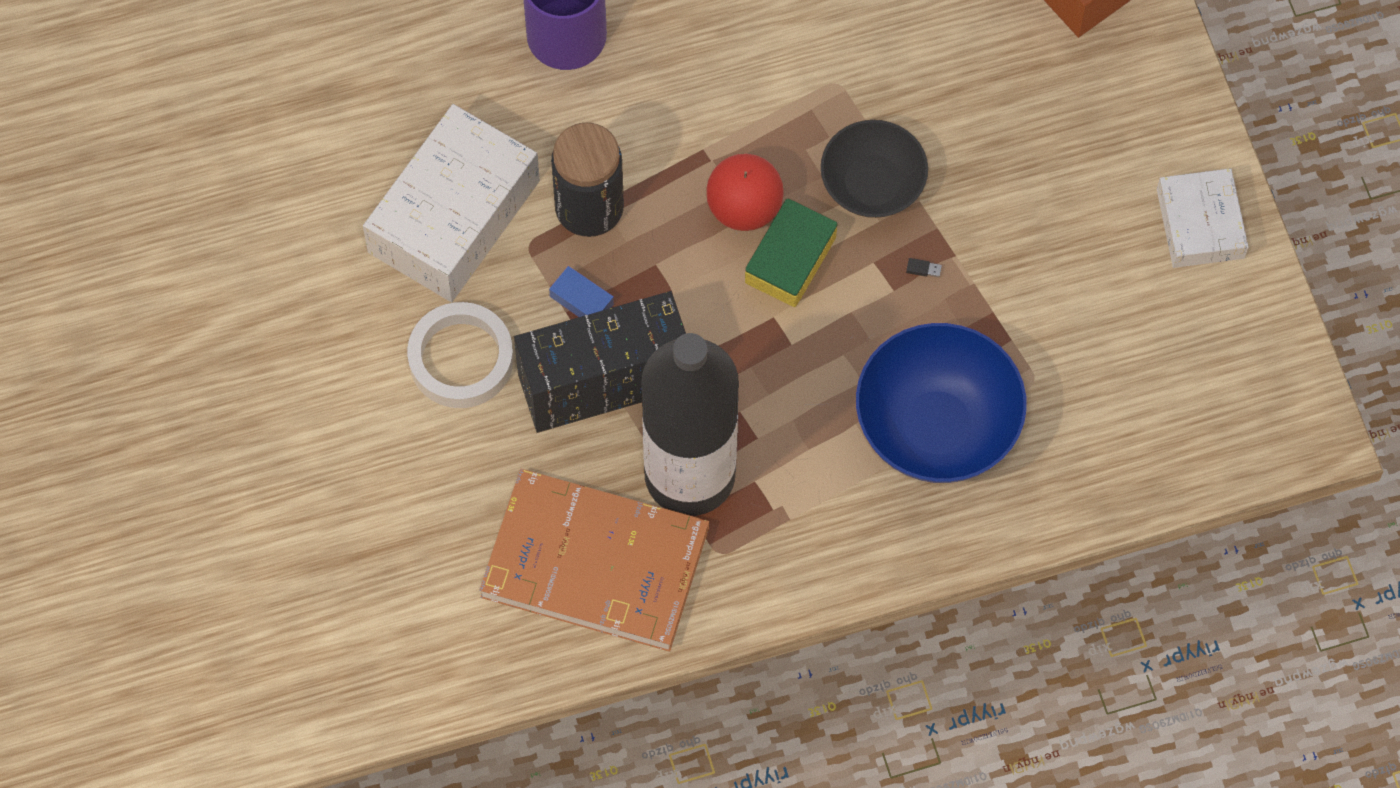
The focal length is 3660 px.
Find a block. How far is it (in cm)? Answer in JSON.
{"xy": [579, 294], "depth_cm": 357.4}
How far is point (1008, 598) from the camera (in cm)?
437.7
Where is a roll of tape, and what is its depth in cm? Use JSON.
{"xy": [455, 317], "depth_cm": 356.7}
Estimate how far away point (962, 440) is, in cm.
353.4
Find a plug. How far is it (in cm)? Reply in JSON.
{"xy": [923, 268], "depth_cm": 359.9}
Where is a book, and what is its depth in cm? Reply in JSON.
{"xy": [594, 559], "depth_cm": 346.8}
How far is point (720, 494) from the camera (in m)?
3.48
